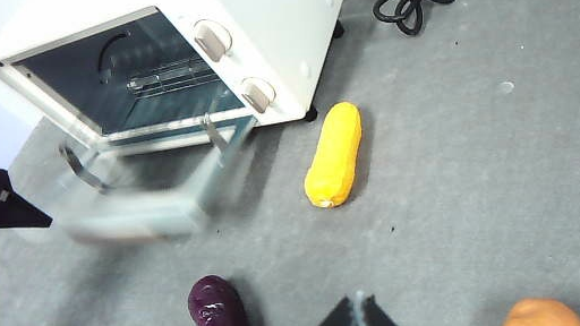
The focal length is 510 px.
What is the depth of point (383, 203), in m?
0.489
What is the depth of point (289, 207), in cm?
54.0
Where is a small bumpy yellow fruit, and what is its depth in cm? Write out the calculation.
Position in the image: (331, 174)
Endpoints: (317, 149), (355, 161)
Span in the image = √((355 − 317)² + (161 − 149)²) = 40 px
Real span ≈ 4.1 cm
Distance from the camera = focal length × real span ÷ span in the image = 510 × 4.1 ÷ 40 = 52.3 cm
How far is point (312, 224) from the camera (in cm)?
51.4
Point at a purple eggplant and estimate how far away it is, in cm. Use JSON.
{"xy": [218, 312], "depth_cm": 45.9}
